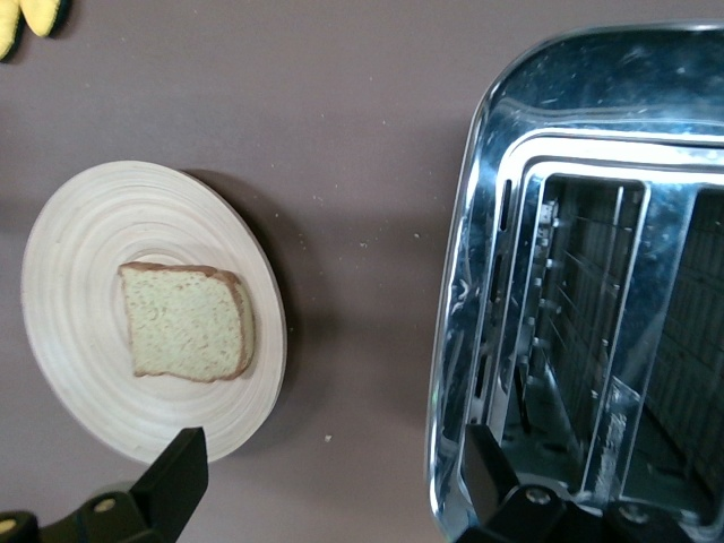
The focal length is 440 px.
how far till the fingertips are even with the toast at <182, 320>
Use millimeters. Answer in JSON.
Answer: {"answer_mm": 251}
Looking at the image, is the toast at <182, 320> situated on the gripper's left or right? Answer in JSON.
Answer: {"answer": "left"}
